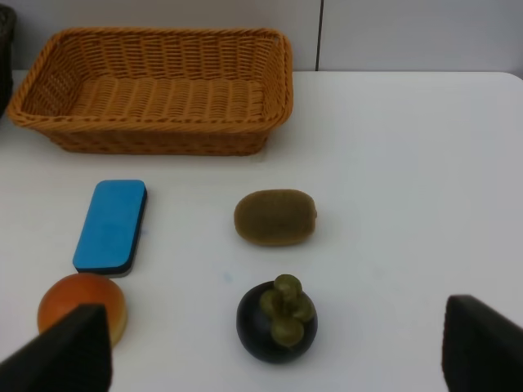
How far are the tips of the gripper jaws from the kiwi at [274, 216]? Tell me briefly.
33.4cm in a straight line.
